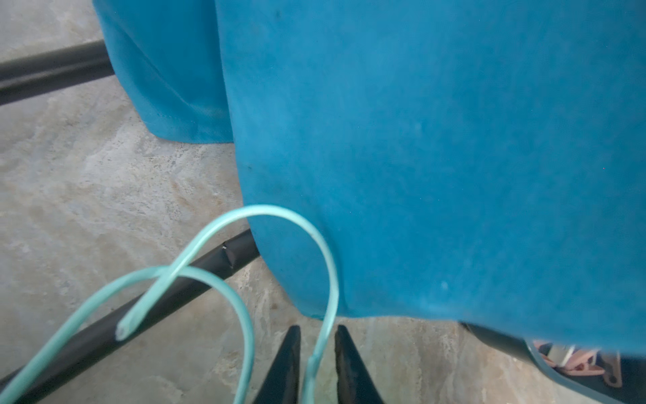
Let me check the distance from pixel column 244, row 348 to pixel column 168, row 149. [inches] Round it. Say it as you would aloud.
six inches
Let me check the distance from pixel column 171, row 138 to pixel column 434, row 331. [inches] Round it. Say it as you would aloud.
eleven inches
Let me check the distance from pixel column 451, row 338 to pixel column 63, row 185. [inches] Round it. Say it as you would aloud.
thirteen inches
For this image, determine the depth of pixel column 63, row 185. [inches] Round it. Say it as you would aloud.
six inches
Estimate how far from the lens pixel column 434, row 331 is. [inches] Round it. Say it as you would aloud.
eight inches
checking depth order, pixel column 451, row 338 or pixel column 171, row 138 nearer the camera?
pixel column 171, row 138
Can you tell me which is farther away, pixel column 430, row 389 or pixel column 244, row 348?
pixel column 430, row 389
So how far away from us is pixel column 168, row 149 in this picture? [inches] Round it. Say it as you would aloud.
seven inches
